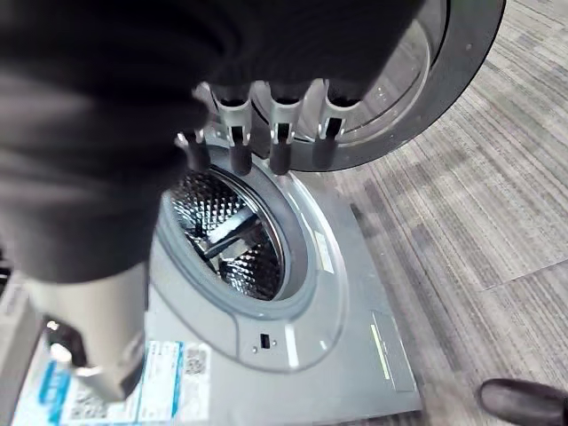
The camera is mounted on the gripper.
Operator: The spot at column 191, row 260 further away than the spot at column 312, row 39? Write 1 for yes and 0 for no.
Robot: 1
Operator: Tell me by how much the spot at column 356, row 301 is farther from the camera than the spot at column 219, row 20. Round it. Reply in plain English.
Robot: The spot at column 356, row 301 is 0.47 m farther back.
Operator: What distance separates the spot at column 50, row 295 from the camera? Round it. Reply in plain English.
Robot: About 0.06 m.
Operator: The spot at column 397, row 381 or the spot at column 391, row 30, which one's closer? Reply in plain English.
Robot: The spot at column 391, row 30 is closer to the camera.
Operator: Length of the straight line joining the spot at column 219, row 20 and the spot at column 391, row 30? Round it. Reply in plain English.
Robot: Best guess: 0.04 m.
Operator: Determine the distance from the spot at column 397, row 381 to the spot at column 191, row 260. Round it. Reply in plain English.
Robot: Looks like 0.42 m.
